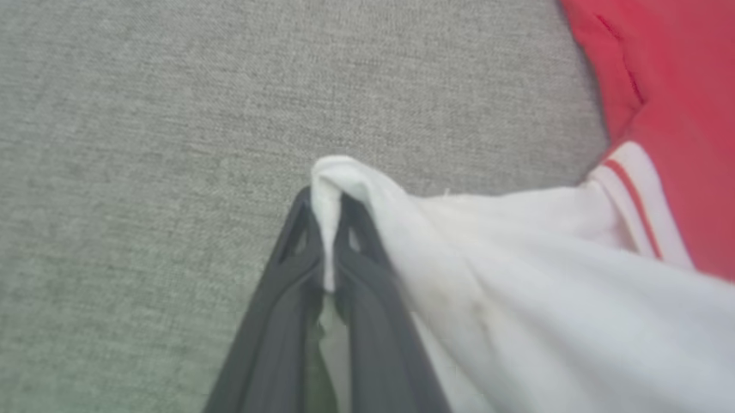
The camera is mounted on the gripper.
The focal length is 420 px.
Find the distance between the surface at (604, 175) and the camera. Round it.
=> It's roughly 11cm from the lens.
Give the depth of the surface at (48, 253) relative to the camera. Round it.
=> About 9cm from the camera.
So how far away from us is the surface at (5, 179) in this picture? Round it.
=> It's about 10cm away.
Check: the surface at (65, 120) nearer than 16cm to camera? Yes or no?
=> Yes
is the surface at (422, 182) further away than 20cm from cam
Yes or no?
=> No
